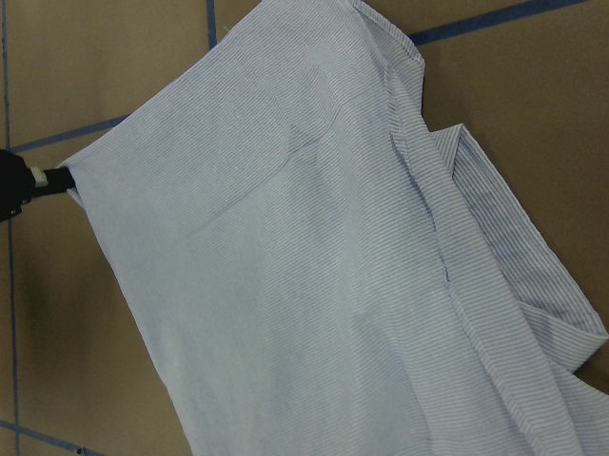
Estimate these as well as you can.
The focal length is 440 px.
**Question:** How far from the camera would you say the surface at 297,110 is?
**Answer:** It's 36.1 cm away.

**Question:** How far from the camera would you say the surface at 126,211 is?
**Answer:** It's 47.8 cm away.

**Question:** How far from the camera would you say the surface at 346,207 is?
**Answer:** It's 33.2 cm away.

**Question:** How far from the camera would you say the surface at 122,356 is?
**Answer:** It's 50.1 cm away.

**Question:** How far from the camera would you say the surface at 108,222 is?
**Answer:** It's 49.5 cm away.

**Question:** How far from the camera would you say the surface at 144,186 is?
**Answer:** It's 46.0 cm away.

